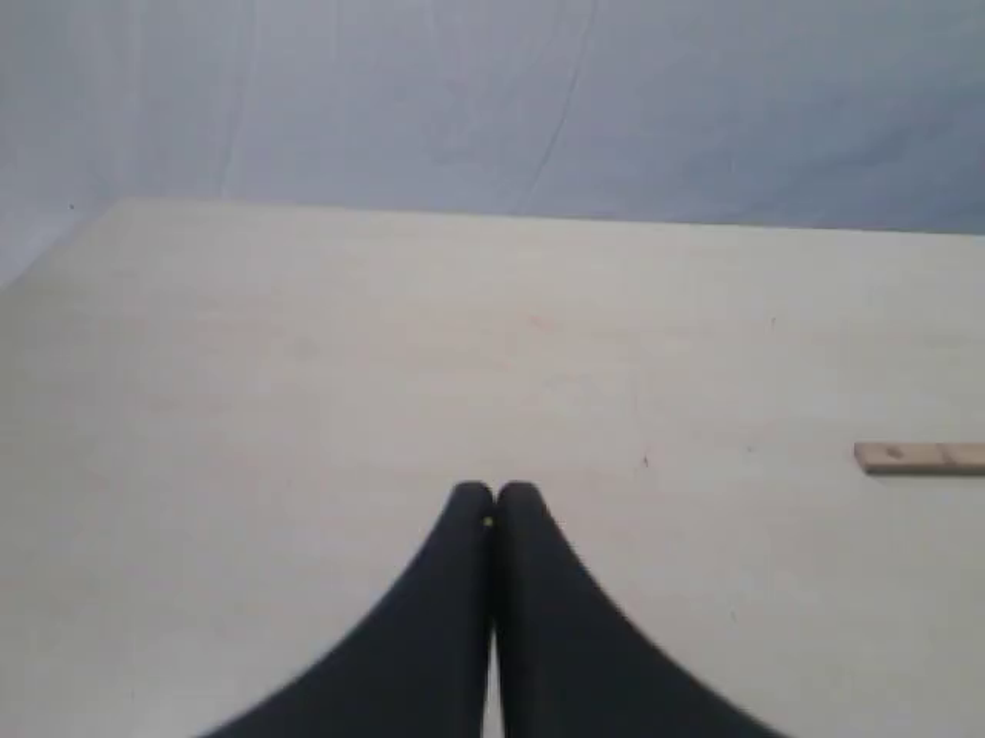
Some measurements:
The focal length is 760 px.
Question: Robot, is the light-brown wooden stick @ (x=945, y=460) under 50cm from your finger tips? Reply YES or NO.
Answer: YES

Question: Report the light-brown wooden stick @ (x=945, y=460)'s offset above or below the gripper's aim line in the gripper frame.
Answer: down: 13.4cm

